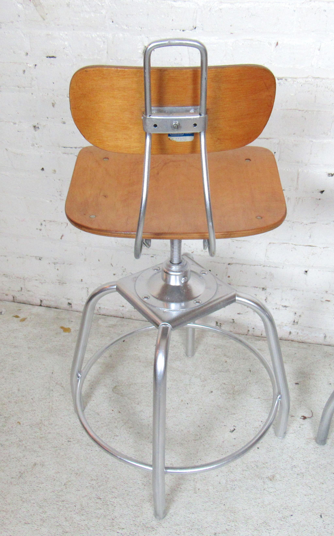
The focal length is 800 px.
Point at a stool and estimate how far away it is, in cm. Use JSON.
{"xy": [175, 209], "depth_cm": 136.7}
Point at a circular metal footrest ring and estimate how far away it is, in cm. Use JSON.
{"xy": [179, 468], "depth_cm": 158.5}
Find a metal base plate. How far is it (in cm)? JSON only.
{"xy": [172, 308], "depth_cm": 151.9}
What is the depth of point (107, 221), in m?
1.337
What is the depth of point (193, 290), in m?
1.572
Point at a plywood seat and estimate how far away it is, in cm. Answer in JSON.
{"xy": [176, 194], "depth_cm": 140.0}
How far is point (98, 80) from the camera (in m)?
1.182
